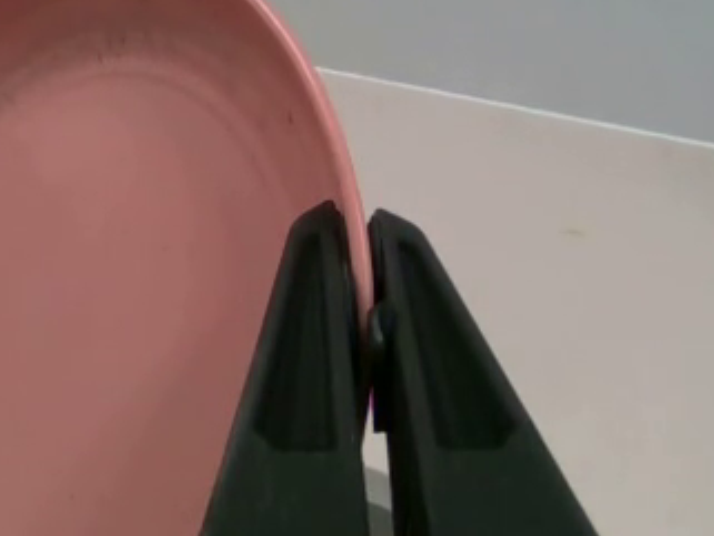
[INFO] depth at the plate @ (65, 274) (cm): 17.0
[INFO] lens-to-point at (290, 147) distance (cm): 13.8
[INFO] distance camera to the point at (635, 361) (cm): 50.6
